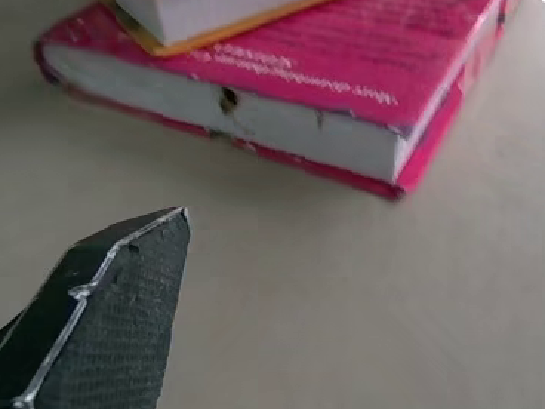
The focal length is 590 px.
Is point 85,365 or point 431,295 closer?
point 85,365

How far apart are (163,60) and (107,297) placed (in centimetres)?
16.6

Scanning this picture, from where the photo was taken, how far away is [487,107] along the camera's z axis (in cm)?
23.8

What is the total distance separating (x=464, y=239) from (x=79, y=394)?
0.476 ft

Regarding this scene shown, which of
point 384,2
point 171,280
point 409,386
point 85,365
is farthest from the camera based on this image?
point 384,2

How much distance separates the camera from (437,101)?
20.1 cm

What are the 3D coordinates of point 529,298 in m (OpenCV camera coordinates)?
(0.075, 0.028, 0.167)

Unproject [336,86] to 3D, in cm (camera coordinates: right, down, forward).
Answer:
(2.2, -4.0, 19.8)

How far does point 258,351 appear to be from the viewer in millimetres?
163

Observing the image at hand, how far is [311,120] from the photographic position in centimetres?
20.0

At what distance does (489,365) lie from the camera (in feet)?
0.503

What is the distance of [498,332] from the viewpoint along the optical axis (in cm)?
16.0

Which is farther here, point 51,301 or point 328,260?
point 328,260

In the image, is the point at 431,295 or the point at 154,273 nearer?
the point at 154,273

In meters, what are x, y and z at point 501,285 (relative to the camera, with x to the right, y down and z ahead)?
(0.069, 0.024, 0.172)

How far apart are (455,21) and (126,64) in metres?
0.132

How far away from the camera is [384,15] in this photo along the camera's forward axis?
0.238 metres

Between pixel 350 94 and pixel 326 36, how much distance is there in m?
0.046

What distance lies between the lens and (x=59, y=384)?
2.54 inches

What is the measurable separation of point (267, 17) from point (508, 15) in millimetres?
135

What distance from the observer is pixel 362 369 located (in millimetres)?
156

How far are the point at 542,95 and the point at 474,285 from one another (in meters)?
0.113

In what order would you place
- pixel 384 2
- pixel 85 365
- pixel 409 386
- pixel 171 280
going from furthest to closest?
pixel 384 2
pixel 409 386
pixel 171 280
pixel 85 365
